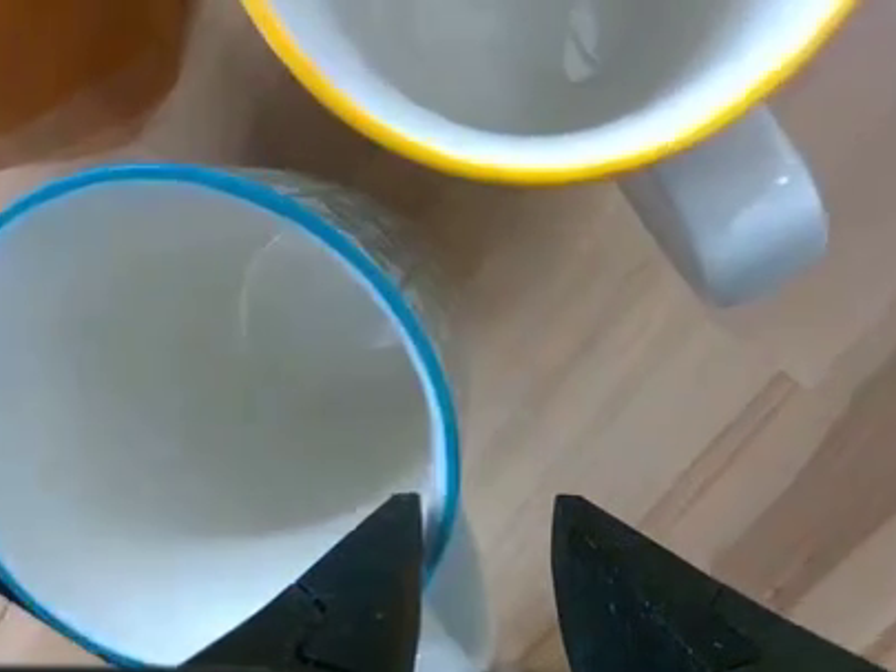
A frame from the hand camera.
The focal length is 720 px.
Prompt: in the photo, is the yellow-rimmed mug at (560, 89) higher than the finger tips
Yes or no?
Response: Yes

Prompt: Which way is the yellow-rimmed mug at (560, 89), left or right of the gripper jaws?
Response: Right

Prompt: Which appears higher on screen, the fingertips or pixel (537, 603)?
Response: The fingertips

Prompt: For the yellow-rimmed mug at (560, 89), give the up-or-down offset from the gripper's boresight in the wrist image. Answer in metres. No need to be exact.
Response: Up 0.07 metres

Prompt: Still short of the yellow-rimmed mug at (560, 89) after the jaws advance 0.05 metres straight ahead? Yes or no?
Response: Yes

